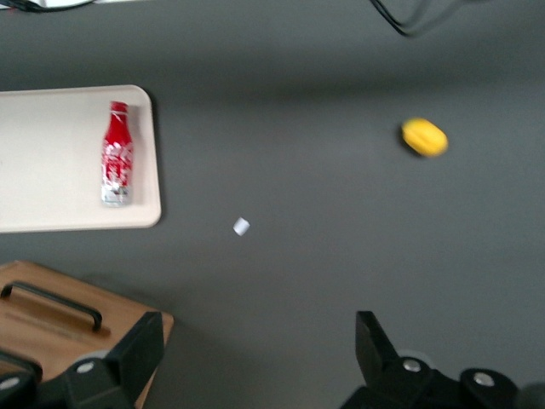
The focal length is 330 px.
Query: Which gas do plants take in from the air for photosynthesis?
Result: Plants take in carbon dioxide for photosynthesis.
Query: Between the tray located at <52, 171> and the surface at <515, 358>, what's the distance?
Result: 1023 mm
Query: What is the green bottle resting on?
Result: The bottle is red and silver, and it's on a pale tray.
Query: How much more distant from the viewpoint is the tray located at <52, 171> than the surface at <67, 340>?
Result: 147 mm
Query: Along the viewing direction, how far away is the surface at <181, 192>?
Result: 644 mm
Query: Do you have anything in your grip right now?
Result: No, nothing is being held.
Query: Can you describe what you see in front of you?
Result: I'm looking down at a grey surface with a pale tray on the left that has a red and silver bottle on it. A small yellow object and a little white piece sit out on the surface, and a wooden board with black handles is at the lower left. Some black cables show along the top, and black gripper parts are at the bottom.
